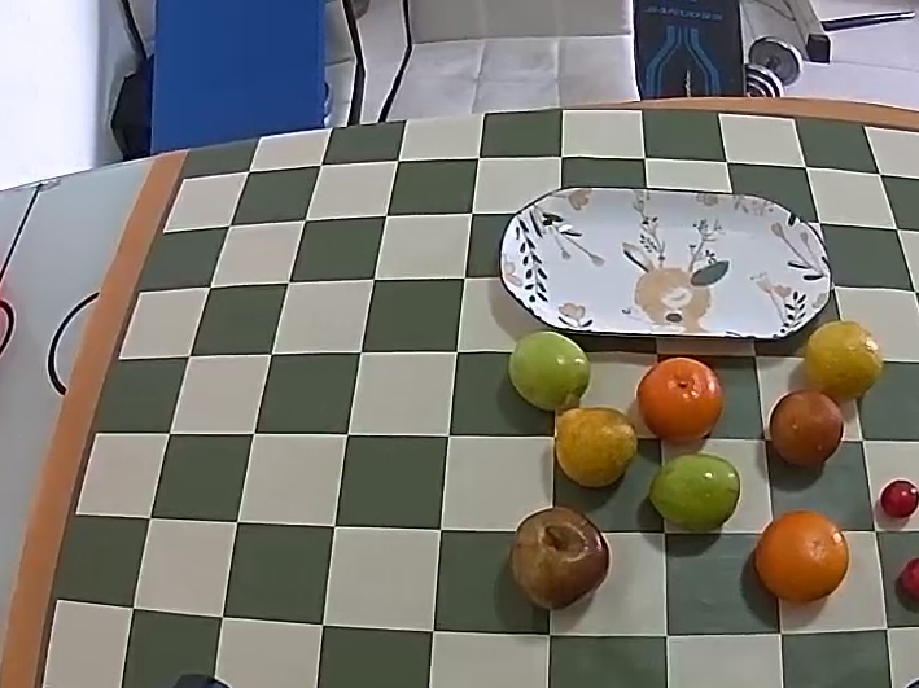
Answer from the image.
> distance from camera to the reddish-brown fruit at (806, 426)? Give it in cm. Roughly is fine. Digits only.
54
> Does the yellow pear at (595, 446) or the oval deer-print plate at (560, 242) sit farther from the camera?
oval deer-print plate
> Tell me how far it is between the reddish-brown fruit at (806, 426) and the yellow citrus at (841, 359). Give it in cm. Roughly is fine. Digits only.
7
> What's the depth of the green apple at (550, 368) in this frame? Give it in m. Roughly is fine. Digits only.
0.57
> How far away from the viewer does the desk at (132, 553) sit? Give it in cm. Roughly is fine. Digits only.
56
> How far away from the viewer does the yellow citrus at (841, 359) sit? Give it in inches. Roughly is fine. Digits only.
22
